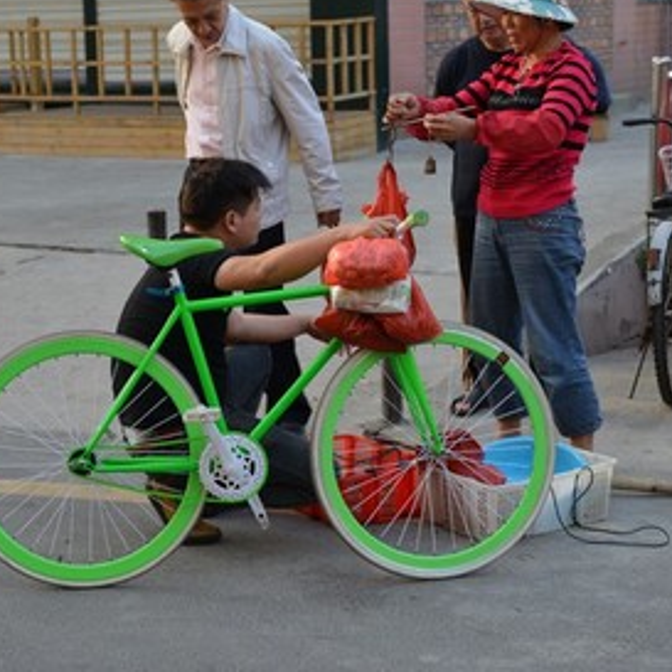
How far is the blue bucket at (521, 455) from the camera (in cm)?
488.3
